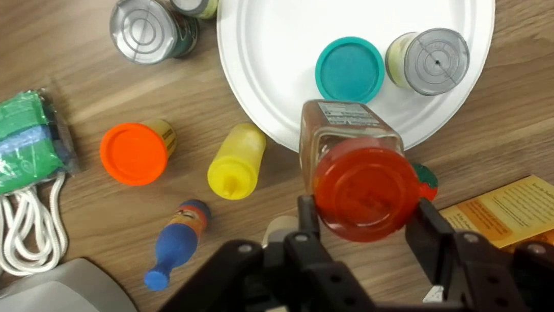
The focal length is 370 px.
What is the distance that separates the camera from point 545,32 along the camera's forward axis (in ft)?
1.003

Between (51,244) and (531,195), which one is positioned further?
(51,244)

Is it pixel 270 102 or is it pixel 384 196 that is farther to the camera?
pixel 270 102

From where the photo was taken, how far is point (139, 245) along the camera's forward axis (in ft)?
1.275

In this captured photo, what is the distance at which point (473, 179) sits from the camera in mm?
348

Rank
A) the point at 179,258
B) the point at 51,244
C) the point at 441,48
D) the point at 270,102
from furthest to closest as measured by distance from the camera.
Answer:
the point at 51,244, the point at 270,102, the point at 179,258, the point at 441,48

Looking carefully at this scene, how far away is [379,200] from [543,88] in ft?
0.881

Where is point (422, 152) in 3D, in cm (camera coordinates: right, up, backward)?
(13.6, 0.3, -34.3)

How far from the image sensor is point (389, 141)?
16.2 cm

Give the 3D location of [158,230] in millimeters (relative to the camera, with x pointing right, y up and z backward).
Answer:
(-119, -75, -382)

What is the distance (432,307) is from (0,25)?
39.0 centimetres

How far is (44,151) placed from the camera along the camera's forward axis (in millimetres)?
322

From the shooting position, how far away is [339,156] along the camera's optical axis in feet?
0.490

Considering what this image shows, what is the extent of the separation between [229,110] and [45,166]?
161 mm

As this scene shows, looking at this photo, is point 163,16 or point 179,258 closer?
point 163,16

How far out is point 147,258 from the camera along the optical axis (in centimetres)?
39.3

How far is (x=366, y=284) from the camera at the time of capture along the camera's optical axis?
15.35 inches

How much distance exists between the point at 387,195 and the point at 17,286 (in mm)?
398

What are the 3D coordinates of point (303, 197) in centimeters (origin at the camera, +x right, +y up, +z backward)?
(1.2, -1.8, -16.2)

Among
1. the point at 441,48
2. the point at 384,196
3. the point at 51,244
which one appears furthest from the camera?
the point at 51,244

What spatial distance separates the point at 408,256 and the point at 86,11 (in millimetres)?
372

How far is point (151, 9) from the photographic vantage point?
0.845 ft

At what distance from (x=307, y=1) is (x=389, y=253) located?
0.832 ft
